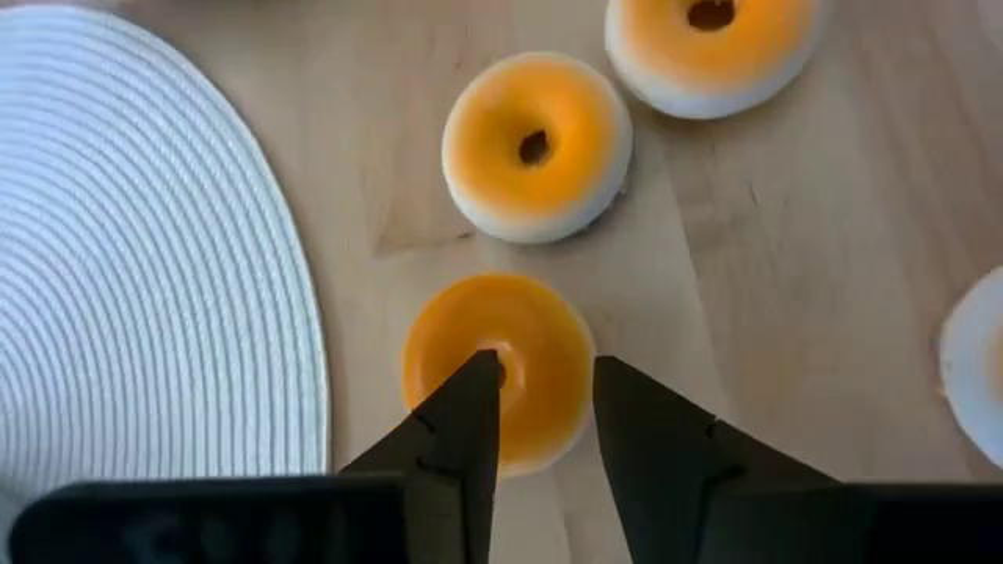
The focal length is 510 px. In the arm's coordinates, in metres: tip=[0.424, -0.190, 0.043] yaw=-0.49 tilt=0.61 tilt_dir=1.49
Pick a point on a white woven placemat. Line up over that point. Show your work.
White woven placemat: at (141, 282)
Spot straight below the gripper: (561, 376)
Error right in the picture ~ -0.154 m
Error up in the picture ~ 0.034 m
Picture right, in the arm's axes = (cos(yaw), sin(yaw)) = (cos(-0.49), sin(-0.49)) = (0.882, -0.471)
Picture up, in the arm's axes = (-sin(yaw), cos(yaw)) = (0.471, 0.882)
Move = error right * picture right + error up * picture up = -0.154 * (0.882, -0.471) + 0.034 * (0.471, 0.882) = (-0.120, 0.103) m
Target = tip + move = (0.424, -0.190) + (-0.120, 0.103) = (0.304, -0.087) m
Length of the move = sqrt((-0.120)**2 + 0.103**2) = 0.158 m
Already lined up (within 0.02 m)? 0.158 >= 0.02, so no
